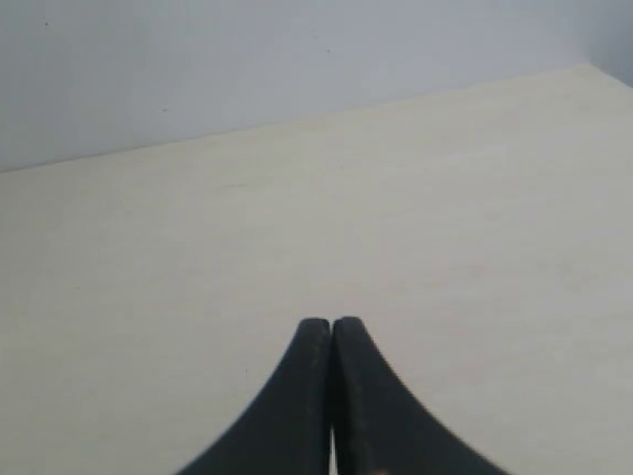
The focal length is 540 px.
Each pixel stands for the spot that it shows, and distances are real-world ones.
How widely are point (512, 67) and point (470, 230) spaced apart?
12.65 inches

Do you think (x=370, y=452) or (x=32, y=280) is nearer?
(x=370, y=452)

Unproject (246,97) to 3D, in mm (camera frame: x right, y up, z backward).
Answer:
(-87, 174, -666)

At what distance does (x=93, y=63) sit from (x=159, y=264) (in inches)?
11.36

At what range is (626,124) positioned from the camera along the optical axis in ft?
1.843

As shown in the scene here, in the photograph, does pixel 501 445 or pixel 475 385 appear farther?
pixel 475 385

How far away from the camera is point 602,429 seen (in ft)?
1.005

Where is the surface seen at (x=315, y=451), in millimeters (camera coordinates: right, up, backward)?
(0, -27, -71)

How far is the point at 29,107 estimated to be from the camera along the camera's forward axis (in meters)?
0.649

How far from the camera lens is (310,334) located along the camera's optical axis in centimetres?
10.7

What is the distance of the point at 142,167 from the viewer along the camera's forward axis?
64.5 cm

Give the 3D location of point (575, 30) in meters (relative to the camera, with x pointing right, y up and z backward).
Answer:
(0.317, 0.254, -0.652)

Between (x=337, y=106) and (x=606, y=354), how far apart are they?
444mm

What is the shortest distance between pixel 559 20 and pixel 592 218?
321 mm

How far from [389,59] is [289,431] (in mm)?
634

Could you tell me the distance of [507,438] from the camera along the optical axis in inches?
12.23

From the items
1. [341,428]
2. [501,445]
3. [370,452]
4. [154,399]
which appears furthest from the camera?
[154,399]

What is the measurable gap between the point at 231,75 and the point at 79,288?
311mm

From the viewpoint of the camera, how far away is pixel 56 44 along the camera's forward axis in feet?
1.995

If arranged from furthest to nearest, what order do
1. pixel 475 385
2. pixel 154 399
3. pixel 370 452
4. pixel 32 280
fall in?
1. pixel 32 280
2. pixel 154 399
3. pixel 475 385
4. pixel 370 452

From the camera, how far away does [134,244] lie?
20.36 inches

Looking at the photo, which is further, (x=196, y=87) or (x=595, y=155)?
(x=196, y=87)

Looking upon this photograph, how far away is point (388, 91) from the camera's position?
0.679 meters
